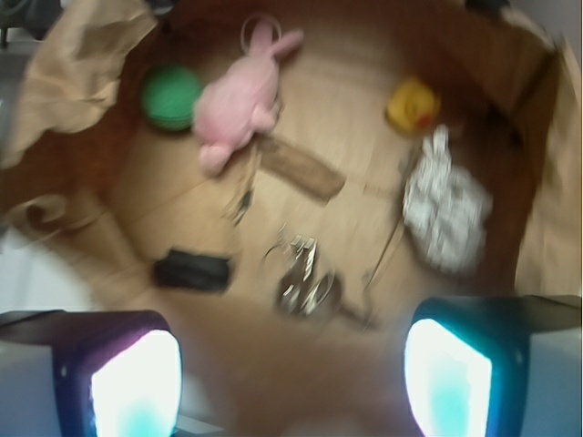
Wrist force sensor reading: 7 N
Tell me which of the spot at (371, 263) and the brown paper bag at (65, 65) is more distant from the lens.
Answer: the spot at (371, 263)
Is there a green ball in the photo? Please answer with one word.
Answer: Yes
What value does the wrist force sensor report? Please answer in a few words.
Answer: 7 N
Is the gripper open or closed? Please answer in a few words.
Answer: The gripper is open.
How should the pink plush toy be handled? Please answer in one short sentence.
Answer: Grasp it gently around its soft body.
